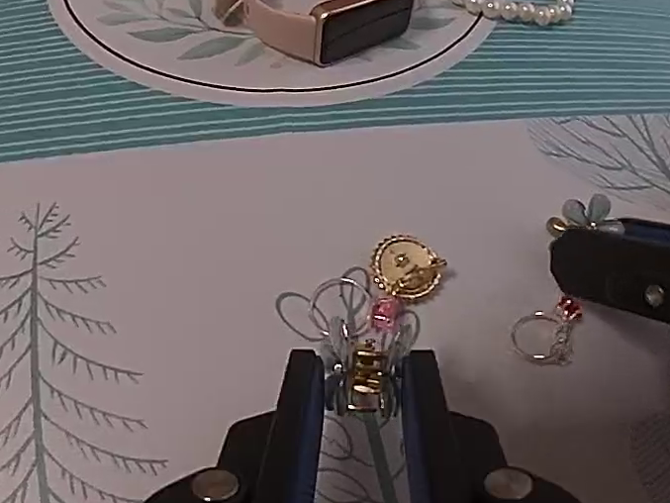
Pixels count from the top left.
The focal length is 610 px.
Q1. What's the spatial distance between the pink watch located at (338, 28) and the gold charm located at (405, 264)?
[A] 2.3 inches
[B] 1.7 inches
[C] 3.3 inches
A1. C

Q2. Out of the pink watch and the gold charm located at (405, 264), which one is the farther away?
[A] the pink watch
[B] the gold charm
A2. A

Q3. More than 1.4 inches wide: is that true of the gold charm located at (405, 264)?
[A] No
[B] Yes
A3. A

